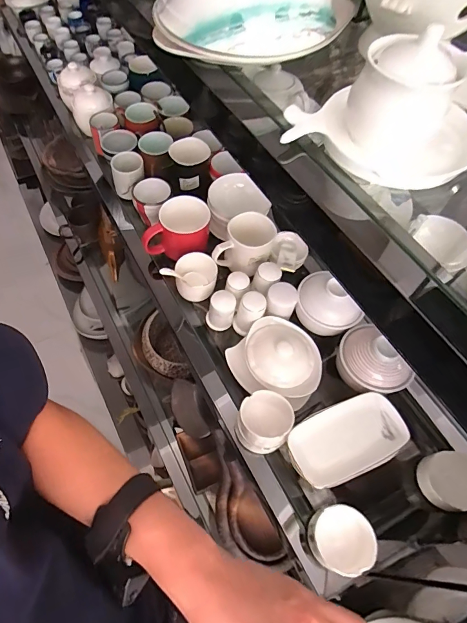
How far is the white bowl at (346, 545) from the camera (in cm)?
49.2
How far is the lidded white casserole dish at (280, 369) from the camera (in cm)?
58.6
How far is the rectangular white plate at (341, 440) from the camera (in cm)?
50.9
